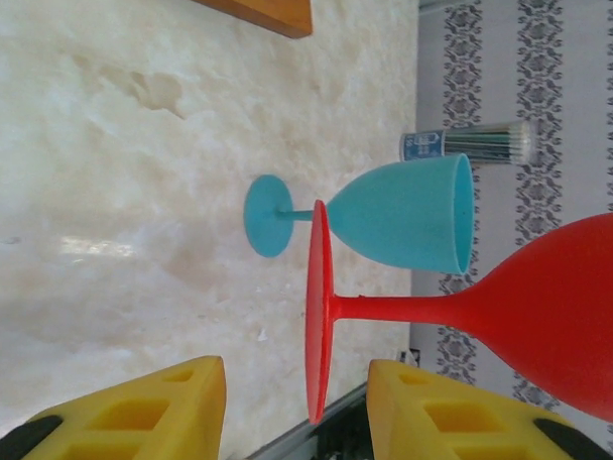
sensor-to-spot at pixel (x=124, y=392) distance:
7.1 cm.
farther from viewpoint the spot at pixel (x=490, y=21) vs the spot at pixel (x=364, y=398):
The spot at pixel (x=490, y=21).
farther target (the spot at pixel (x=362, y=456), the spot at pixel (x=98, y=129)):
The spot at pixel (x=362, y=456).
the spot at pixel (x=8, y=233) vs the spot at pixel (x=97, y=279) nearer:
The spot at pixel (x=8, y=233).
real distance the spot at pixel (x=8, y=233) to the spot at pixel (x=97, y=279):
5.2 cm.
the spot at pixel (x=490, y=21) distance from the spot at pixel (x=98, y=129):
81.6 cm.
